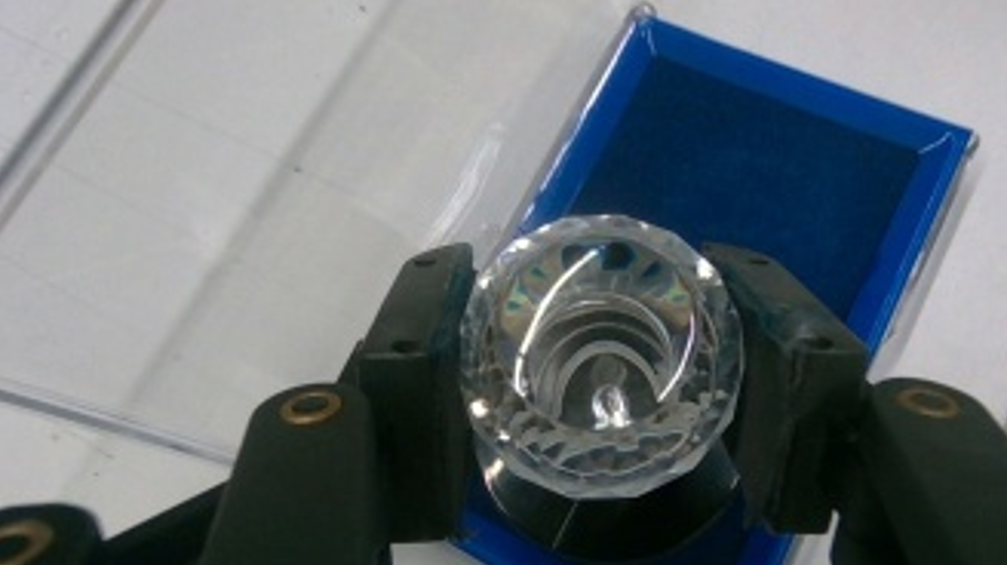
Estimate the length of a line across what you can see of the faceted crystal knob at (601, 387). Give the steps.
True size ≈ 4.0 cm
Edge pixels: (601, 216), (601, 495)
Apparent size = 495 - 216 = 279 px
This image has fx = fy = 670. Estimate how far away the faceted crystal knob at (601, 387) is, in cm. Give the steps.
Depth = focal length * true size / apparent size = 670 * 4.0 / 279 = 9.6 cm
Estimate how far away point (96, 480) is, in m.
0.17
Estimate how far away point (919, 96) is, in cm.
16.8
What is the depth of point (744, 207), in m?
0.15
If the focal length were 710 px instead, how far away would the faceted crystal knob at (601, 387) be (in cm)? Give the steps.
Depth = focal length * true size / apparent size = 710 * 4.0 / 279 = 10.2 cm
